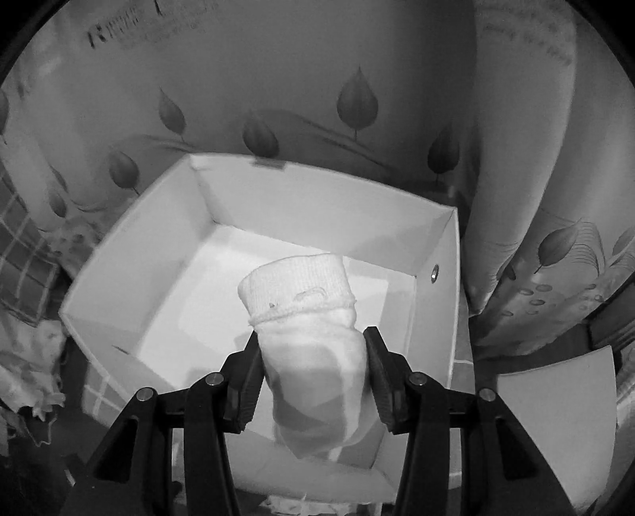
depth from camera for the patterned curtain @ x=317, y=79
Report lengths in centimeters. About 23.5 cm.
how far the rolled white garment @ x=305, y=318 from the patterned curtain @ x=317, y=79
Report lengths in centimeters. About 28.5 cm.
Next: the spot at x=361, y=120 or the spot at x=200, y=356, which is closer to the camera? The spot at x=200, y=356.
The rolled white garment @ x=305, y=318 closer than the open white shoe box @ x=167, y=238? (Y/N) Y.
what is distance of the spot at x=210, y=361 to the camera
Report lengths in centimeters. About 22.4 cm.
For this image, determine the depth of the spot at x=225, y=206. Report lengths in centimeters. About 29.2 cm.
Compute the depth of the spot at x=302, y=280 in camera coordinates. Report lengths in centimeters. About 11.2 cm.
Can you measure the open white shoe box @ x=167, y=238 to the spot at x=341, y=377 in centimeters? About 26.3 cm.
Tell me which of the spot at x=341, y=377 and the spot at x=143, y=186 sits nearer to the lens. The spot at x=341, y=377.
